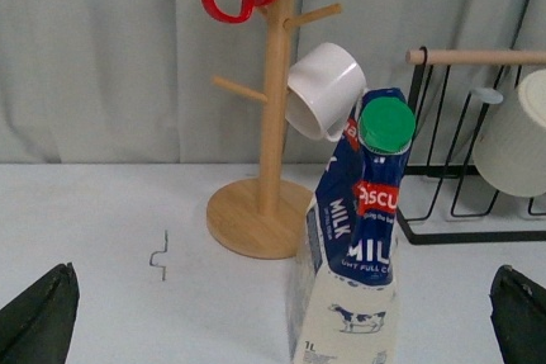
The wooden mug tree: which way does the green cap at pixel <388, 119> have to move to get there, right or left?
Left
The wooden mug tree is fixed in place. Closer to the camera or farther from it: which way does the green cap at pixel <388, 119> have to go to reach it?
Farther
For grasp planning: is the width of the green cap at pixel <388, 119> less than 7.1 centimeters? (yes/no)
Yes
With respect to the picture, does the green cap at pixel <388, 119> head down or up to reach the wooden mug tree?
Down
